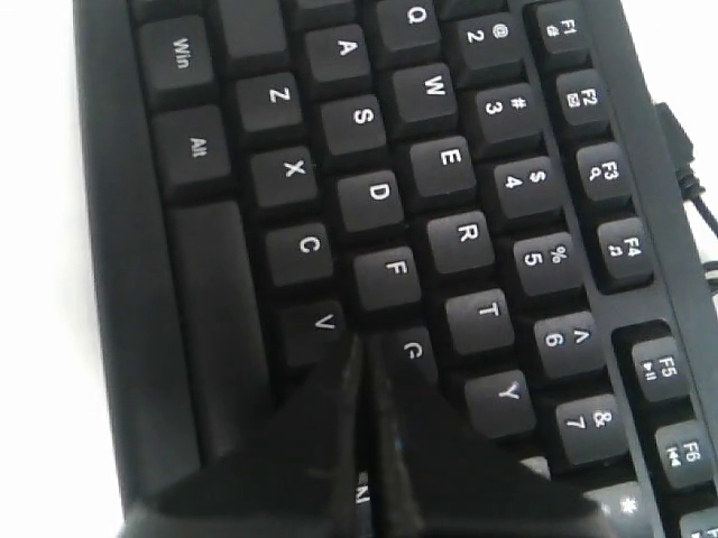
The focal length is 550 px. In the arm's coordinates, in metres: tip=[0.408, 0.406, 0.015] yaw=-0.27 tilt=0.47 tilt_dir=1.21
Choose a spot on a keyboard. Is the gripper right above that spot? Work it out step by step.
Keyboard: at (434, 176)
Spot straight below the gripper: (363, 399)
Offset right in the image ≈ 0.017 m
Offset up in the image ≈ 0.052 m
Image right, in the arm's axes = (cos(yaw), sin(yaw)) = (cos(-0.27), sin(-0.27)) = (0.964, -0.267)
Image up, in the arm's axes = (-sin(yaw), cos(yaw)) = (0.267, 0.964)
Move = offset right × image right + offset up × image up = 0.017 × (0.964, -0.267) + 0.052 × (0.267, 0.964) = (0.030, 0.046) m
Target = tip + move = (0.408, 0.406) + (0.030, 0.046) = (0.438, 0.452) m
Distance to move = √(0.030² + 0.046²) = 0.055 m
Lined up (within 0.02 m)? 0.055 ≥ 0.02, so no
